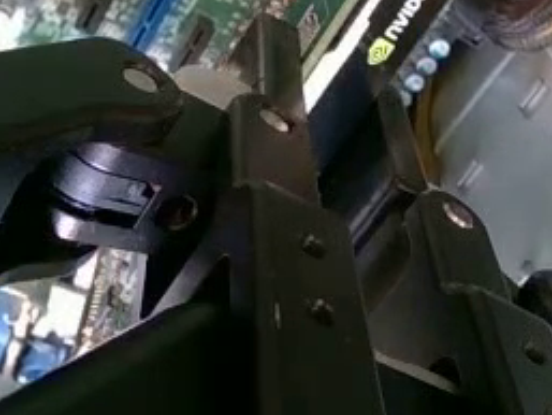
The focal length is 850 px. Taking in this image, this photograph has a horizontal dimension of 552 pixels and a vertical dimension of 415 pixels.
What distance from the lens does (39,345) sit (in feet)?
0.914

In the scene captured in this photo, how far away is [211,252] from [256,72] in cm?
4.0

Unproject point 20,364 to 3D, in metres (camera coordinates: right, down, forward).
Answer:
(-0.080, 0.048, 0.272)

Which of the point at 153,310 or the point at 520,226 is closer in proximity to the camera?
the point at 153,310

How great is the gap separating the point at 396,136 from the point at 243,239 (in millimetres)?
55

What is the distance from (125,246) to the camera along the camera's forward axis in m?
0.112

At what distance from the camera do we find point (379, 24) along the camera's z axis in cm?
13.1

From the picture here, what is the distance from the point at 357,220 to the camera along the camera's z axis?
0.136 meters

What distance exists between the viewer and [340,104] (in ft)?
0.449

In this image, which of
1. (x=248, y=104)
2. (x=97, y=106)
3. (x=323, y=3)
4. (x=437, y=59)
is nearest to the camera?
(x=97, y=106)

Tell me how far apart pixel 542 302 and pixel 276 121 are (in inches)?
1.72

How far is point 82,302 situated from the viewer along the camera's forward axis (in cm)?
28.3

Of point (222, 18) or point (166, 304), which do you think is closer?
point (166, 304)

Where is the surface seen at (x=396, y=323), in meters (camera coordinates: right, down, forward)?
(0.016, 0.015, 0.113)

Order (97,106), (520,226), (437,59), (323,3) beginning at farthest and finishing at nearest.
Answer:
(437,59) > (520,226) > (323,3) > (97,106)

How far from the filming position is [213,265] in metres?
0.097

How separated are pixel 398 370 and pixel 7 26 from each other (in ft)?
0.909

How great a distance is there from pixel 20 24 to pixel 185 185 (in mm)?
245

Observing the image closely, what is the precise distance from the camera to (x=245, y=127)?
0.111 meters

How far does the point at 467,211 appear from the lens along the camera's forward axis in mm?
131

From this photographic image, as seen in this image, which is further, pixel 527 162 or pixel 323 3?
pixel 527 162

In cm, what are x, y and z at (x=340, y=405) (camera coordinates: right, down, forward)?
(0.5, 1.7, 7.4)
